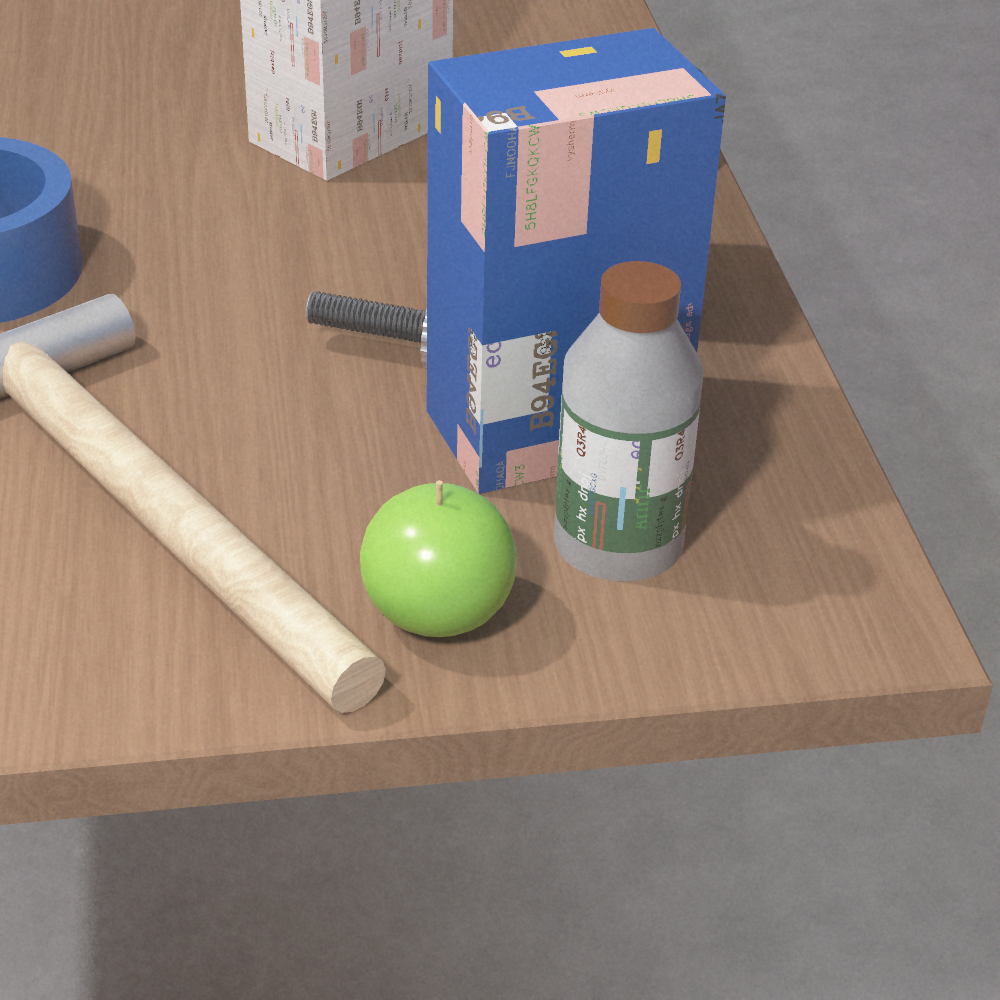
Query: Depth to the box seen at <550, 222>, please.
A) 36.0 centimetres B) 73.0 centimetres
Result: B) 73.0 centimetres
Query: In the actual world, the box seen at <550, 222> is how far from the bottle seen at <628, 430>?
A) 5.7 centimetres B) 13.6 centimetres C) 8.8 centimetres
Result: C) 8.8 centimetres
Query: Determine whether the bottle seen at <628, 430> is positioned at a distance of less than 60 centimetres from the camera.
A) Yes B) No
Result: B) No
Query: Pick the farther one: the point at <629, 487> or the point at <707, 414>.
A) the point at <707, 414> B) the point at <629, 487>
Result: A) the point at <707, 414>
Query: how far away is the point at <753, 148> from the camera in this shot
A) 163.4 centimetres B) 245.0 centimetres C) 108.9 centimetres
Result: B) 245.0 centimetres
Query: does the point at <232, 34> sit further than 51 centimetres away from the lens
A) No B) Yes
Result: B) Yes
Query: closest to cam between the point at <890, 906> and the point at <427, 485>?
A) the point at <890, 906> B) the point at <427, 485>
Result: B) the point at <427, 485>
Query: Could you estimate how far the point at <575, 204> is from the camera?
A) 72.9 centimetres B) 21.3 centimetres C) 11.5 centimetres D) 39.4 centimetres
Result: A) 72.9 centimetres
